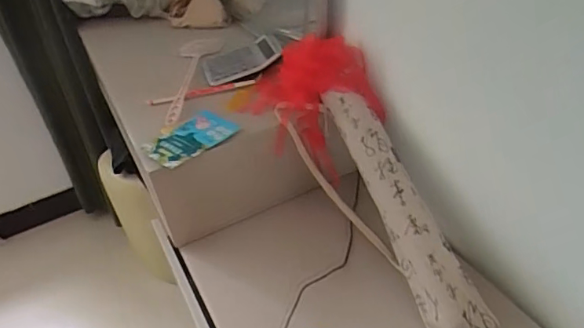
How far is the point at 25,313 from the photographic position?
2.14 metres

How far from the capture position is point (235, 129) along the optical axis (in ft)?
3.01

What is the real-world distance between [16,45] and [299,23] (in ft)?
3.41

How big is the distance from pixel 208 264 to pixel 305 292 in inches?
8.72

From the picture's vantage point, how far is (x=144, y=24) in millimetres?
1501

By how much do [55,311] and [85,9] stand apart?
132.4 centimetres

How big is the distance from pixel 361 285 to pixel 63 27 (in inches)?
51.32

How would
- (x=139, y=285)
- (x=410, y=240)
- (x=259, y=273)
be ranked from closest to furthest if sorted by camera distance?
1. (x=410, y=240)
2. (x=259, y=273)
3. (x=139, y=285)

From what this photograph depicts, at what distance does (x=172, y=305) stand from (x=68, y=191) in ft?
2.21

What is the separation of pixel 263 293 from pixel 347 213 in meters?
0.22

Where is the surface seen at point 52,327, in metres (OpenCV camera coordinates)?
(-1.033, 0.708, 2.161)

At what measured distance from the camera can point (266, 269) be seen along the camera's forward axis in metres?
0.93

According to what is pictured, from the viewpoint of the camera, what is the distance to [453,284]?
71.7 cm

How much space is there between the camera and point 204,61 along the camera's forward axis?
118.3 centimetres

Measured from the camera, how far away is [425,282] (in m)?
0.74

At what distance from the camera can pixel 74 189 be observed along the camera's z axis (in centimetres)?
204.2

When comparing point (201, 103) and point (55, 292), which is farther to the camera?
point (55, 292)

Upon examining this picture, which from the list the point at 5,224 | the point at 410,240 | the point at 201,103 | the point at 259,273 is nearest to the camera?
the point at 410,240

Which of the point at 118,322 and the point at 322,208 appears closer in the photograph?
the point at 322,208

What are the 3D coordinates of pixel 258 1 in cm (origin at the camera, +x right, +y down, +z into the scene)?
(-9.9, -48.3, 148.9)

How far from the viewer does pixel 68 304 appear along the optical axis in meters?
2.13

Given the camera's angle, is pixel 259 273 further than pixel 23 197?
No

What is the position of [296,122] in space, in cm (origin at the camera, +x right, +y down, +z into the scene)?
(0.8, -7.7, 91.4)
